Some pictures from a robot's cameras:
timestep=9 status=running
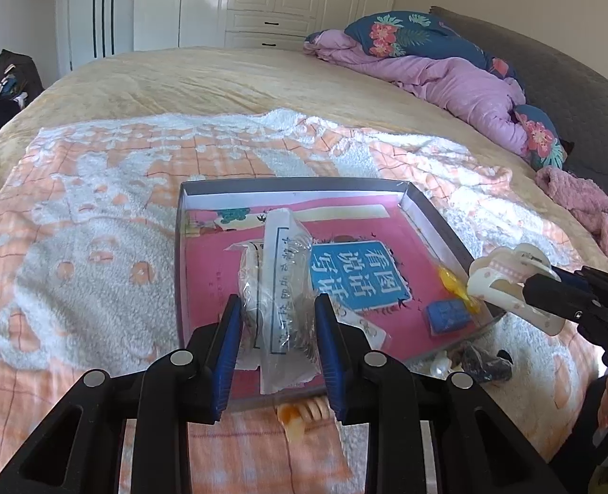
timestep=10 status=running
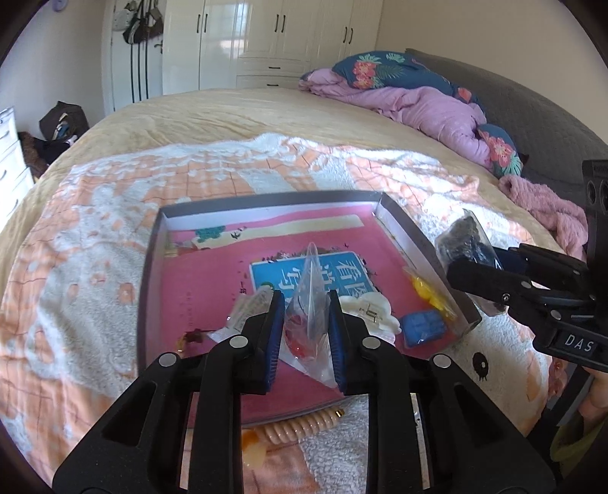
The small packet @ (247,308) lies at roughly 0.167 m from the camera.
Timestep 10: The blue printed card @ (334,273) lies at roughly 0.244 m from the camera.
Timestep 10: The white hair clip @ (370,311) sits 0.178 m from the camera.
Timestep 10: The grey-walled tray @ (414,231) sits 0.279 m from the camera.
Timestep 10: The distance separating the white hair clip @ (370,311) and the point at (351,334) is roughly 0.103 m.
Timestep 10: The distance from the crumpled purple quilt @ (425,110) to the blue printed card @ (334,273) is 1.078 m.
